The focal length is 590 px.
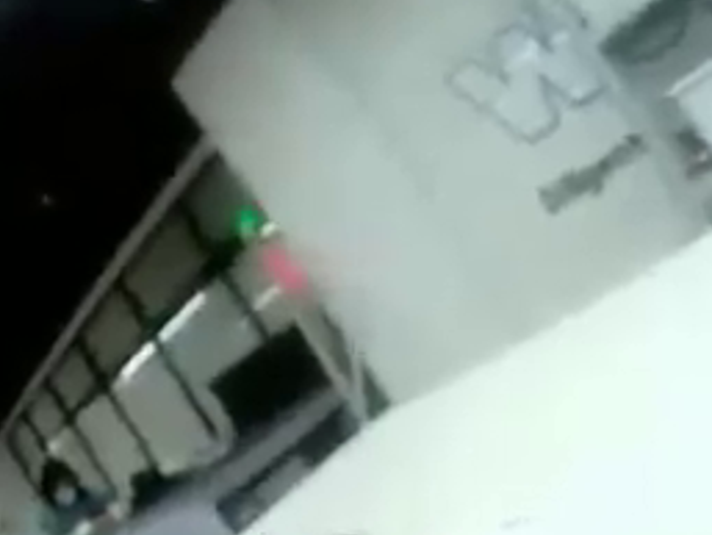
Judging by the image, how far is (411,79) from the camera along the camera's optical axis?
104.11 inches

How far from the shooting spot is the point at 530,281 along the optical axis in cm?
258.4

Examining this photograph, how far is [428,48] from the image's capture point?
8.477ft

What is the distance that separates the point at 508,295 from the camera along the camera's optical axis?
2640 mm

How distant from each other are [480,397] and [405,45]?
7.297ft

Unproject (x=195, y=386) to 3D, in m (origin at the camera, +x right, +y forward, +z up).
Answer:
(-1.208, 4.269, -0.897)

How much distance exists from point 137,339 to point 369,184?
2692mm

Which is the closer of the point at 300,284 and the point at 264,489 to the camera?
the point at 264,489

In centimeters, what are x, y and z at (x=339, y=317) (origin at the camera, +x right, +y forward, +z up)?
(-7.9, 284.0, -24.0)

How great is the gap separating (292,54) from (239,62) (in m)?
0.292

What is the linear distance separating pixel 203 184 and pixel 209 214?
8.42 inches

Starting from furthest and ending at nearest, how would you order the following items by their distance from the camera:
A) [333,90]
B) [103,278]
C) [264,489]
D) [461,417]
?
[103,278] > [333,90] > [264,489] > [461,417]

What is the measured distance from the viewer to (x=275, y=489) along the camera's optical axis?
224.1 cm

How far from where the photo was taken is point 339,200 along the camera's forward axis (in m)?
2.737

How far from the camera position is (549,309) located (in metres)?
2.563

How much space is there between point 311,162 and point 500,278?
1.013 m

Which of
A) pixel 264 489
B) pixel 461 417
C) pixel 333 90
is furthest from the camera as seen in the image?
pixel 333 90

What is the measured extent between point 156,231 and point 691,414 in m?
4.170

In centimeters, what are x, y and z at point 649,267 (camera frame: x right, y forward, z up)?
(127.4, 232.3, 5.4)

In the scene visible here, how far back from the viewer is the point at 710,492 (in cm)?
23.3

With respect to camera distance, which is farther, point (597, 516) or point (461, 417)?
point (461, 417)

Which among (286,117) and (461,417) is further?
(286,117)

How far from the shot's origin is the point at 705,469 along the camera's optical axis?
255mm
